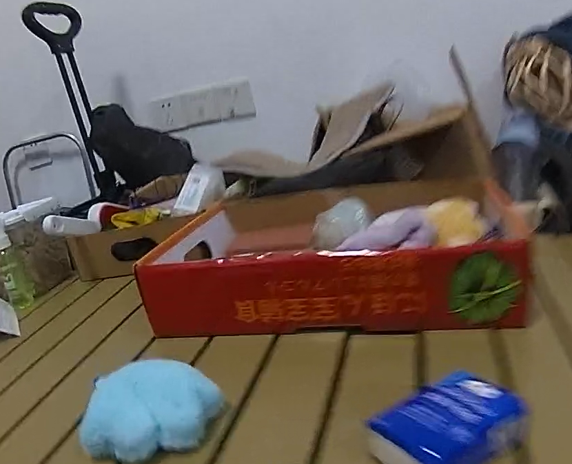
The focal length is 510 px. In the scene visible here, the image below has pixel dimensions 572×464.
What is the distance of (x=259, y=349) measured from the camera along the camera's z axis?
399 mm

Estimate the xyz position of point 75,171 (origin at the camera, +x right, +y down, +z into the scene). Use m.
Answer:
(-0.559, -0.183, 1.314)

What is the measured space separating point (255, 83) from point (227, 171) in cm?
42.6

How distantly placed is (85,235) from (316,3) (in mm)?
764

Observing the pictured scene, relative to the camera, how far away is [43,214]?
678 millimetres

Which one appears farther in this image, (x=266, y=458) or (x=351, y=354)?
(x=351, y=354)

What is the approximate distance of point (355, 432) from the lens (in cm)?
28.1

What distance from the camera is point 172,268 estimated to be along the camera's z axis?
1.380 ft

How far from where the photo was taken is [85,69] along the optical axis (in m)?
1.234

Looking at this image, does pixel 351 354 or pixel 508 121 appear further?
pixel 508 121

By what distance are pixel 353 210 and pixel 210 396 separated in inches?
12.09

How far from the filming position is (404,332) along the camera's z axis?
39.5cm

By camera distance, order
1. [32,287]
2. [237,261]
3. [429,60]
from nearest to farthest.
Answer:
[237,261], [32,287], [429,60]

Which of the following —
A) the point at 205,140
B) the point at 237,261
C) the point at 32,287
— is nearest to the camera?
the point at 237,261

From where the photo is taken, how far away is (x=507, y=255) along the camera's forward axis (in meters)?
0.353

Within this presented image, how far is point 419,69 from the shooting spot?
108.1 centimetres

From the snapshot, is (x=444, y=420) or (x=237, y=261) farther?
(x=237, y=261)

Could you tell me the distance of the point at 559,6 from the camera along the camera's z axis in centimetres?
96.0

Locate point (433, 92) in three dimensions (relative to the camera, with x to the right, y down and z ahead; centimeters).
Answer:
(33.2, -32.1, 108.9)

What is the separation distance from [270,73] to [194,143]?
0.258 m

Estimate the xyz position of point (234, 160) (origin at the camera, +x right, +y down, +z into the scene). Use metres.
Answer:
(-0.082, -0.121, 0.847)

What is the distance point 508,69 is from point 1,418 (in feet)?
3.476

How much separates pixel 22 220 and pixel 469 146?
25.61 inches
